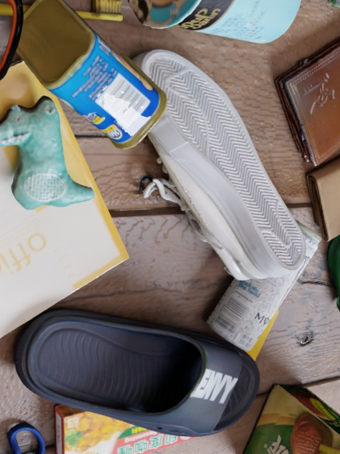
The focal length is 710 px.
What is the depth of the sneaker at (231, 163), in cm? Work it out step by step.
Opposite edges: (150, 50), (277, 277)
Physical size across the view ≈ 24.4 cm
Size in the image = √((277 - 150)² + (277 - 50)²) = 260 px
Depth = focal length · physical size / size in the image = 710 · 24.4 / 260 = 66.6 cm
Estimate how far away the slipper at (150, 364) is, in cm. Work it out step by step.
Opposite edges: (15, 343), (255, 396)
Physical size across the view ≈ 24.1 cm
Size in the image = √((255 - 15)² + (396 - 343)²) = 246 px
Depth = focal length · physical size / size in the image = 710 · 24.1 / 246 = 69.6 cm
